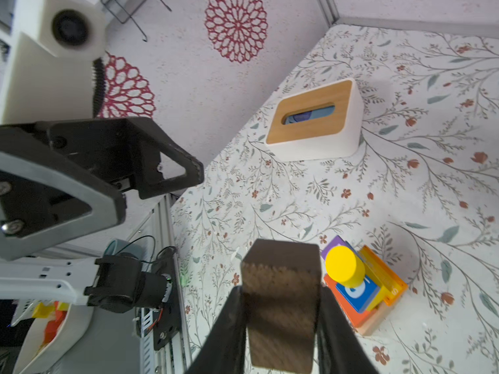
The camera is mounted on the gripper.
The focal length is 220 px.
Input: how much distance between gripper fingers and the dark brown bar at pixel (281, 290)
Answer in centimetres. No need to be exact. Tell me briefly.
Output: About 2 centimetres from the dark brown bar at pixel (281, 290).
